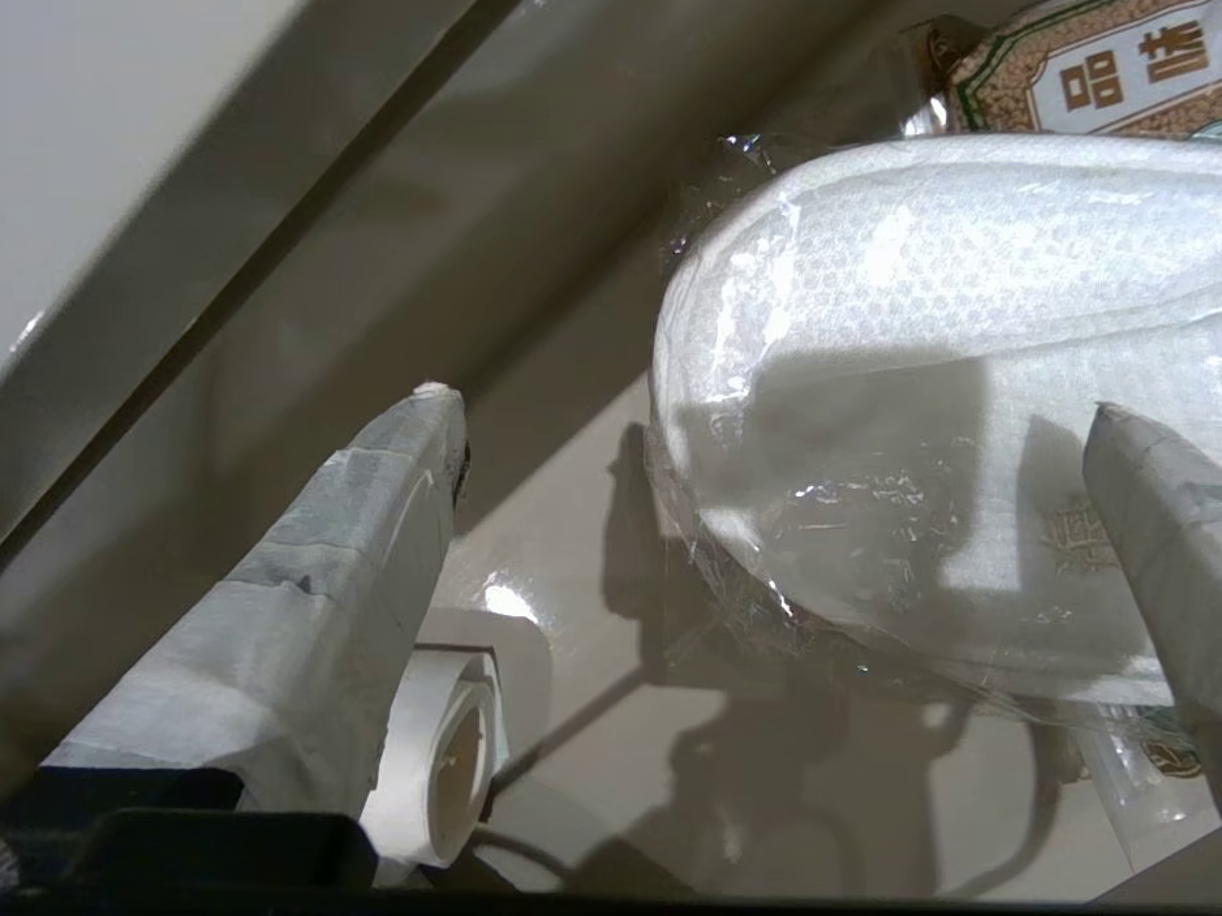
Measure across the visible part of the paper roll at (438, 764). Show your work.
Actual span ≈ 6.8 cm
Edges: (412, 862), (470, 652)
Apparent span = √((470 − 412)² + (862 − 652)²) = 218 px
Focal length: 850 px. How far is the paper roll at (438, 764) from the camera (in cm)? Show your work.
Distance = focal length × actual span / apparent span = 850 × 6.8 / 218 = 26.5 cm
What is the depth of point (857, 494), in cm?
19.3
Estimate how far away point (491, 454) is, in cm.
29.6
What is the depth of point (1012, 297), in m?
0.174
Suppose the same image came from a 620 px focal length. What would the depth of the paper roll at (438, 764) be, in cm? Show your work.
Distance = focal length × actual span / apparent span = 620 × 6.8 / 218 = 19.3 cm
